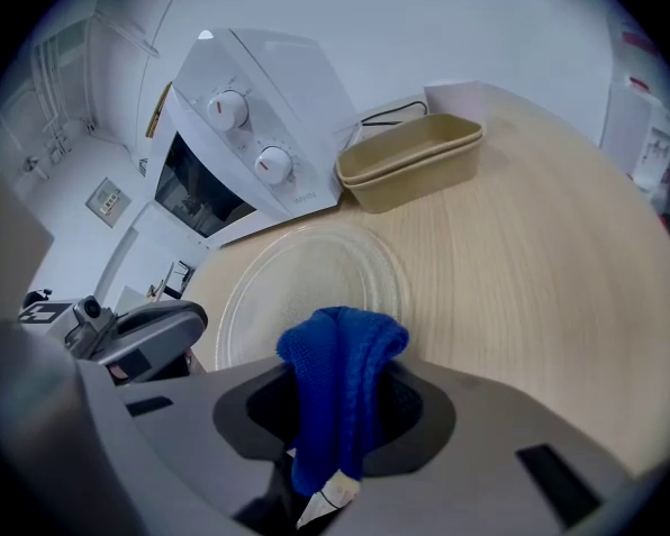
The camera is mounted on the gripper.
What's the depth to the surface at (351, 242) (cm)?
In this image, the depth of the surface at (351, 242) is roughly 18.8 cm.
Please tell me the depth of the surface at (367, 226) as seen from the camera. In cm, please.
The estimated depth of the surface at (367, 226) from the camera is 18.9 cm.
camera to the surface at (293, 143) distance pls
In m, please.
The surface at (293, 143) is at a depth of 0.149 m.
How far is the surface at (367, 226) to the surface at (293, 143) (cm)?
The vector from the surface at (367, 226) to the surface at (293, 143) has a length of 11.8 cm.
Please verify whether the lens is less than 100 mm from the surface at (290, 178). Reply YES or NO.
NO.
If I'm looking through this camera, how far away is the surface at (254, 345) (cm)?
The surface at (254, 345) is at a depth of 17.6 cm.
